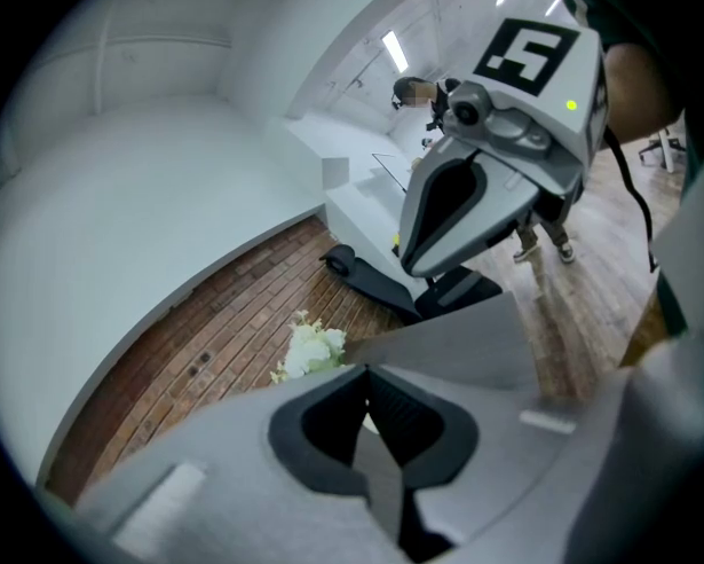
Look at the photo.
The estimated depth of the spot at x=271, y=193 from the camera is 0.89 m.
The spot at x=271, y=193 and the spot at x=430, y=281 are 1.27 m apart.
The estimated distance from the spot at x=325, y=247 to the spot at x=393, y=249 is 0.52 m.
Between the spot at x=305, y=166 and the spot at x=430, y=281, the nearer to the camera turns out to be the spot at x=305, y=166.
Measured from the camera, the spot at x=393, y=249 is 1.30 m away.
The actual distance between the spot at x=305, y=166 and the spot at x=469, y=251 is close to 1.24 m.
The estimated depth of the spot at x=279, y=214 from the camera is 0.86 m.
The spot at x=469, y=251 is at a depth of 0.10 m.
